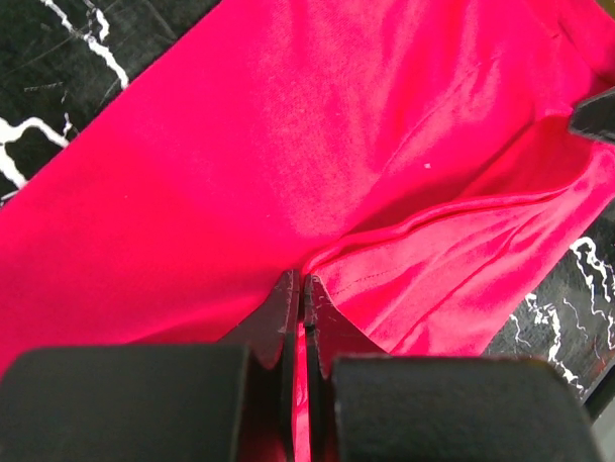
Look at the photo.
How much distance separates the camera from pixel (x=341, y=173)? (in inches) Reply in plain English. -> Pixel (x=341, y=173) has a depth from the camera of 6.0 in.
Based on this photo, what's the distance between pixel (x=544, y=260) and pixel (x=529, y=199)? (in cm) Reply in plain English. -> The distance of pixel (x=544, y=260) from pixel (x=529, y=199) is about 5.6 cm.
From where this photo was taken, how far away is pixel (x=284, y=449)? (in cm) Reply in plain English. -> Pixel (x=284, y=449) is at a depth of 7.1 cm.
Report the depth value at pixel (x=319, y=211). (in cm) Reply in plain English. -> The range from the camera to pixel (x=319, y=211) is 15.4 cm.
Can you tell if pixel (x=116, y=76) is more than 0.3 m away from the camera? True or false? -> False.
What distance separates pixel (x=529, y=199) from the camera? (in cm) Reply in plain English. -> Relative to the camera, pixel (x=529, y=199) sits at a depth of 19.0 cm.
